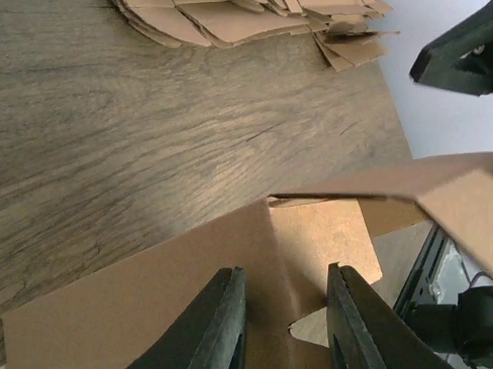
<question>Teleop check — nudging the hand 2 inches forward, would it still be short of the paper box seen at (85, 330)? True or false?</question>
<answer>False.</answer>
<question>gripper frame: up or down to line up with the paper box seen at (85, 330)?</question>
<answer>Down.</answer>
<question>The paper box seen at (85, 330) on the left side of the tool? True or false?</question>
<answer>True.</answer>
